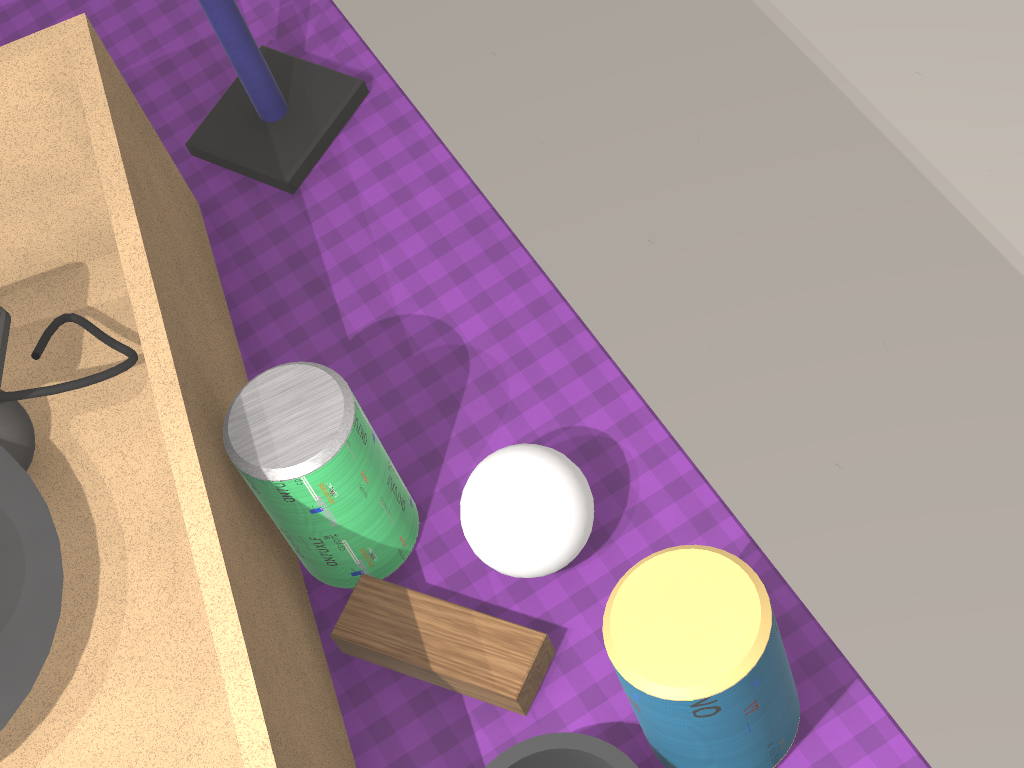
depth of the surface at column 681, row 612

From where the picture was taken, the surface at column 681, row 612 is about 899 millimetres away.

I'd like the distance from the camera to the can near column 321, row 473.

The estimated depth of the can near column 321, row 473 from the camera is 978 millimetres.

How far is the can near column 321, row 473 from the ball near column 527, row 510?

The can near column 321, row 473 and the ball near column 527, row 510 sit about 101 millimetres from each other.

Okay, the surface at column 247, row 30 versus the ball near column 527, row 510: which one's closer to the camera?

From the camera's viewpoint, the closer of the surface at column 247, row 30 and the ball near column 527, row 510 is the ball near column 527, row 510.

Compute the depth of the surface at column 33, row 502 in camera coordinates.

In camera coordinates, the surface at column 33, row 502 has a depth of 1081 millimetres.

